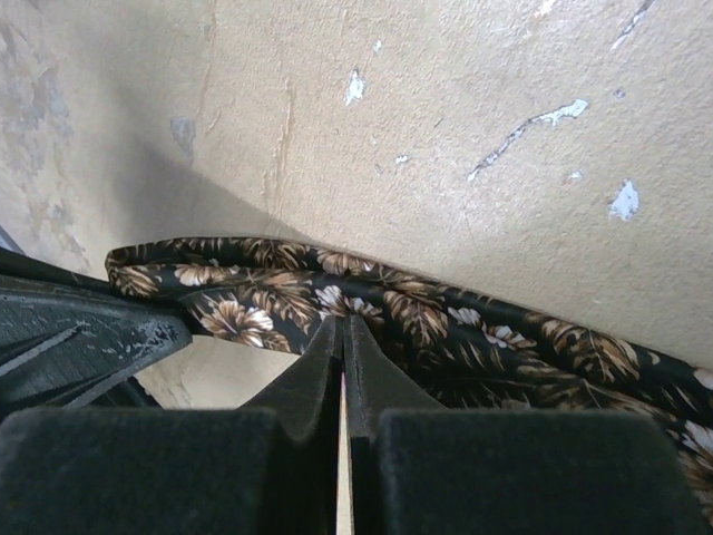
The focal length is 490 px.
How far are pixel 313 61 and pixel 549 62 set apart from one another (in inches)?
2.52

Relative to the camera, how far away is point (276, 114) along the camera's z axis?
0.149 m

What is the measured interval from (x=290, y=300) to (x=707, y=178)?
0.110m

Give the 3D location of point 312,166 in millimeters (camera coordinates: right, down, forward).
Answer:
(-13, -30, 147)

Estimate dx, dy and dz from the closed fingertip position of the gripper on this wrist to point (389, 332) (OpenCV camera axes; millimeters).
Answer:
(13, 0, -14)

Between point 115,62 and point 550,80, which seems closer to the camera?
point 550,80

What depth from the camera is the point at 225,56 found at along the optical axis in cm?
15.4

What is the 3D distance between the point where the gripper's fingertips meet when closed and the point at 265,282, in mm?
30

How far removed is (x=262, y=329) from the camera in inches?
6.40

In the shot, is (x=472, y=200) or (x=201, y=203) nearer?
(x=472, y=200)

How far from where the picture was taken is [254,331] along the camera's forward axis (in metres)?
0.165

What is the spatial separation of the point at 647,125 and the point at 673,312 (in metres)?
0.038

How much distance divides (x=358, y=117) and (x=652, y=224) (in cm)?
7.5

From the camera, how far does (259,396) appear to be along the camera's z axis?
85 millimetres

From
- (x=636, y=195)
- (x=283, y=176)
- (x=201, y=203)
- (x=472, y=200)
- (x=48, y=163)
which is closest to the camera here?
(x=636, y=195)

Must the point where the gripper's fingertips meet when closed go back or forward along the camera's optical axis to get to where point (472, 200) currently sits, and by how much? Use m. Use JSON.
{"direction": "back", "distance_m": 0.032}

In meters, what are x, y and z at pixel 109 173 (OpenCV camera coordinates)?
(-0.118, -0.045, 0.230)

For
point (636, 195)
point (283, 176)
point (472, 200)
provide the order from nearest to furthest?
point (636, 195) → point (472, 200) → point (283, 176)

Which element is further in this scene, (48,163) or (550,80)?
(48,163)

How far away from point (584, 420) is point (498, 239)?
0.285ft

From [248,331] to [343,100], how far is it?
83 millimetres

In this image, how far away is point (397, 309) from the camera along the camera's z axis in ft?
0.436

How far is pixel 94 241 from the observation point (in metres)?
0.269

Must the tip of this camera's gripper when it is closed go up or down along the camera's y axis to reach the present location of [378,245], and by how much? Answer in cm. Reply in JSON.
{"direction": "up", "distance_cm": 2.4}

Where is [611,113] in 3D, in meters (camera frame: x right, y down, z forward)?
(0.049, -0.030, 0.094)

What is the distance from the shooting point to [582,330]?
10.9 centimetres

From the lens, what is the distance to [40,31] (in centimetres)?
22.6
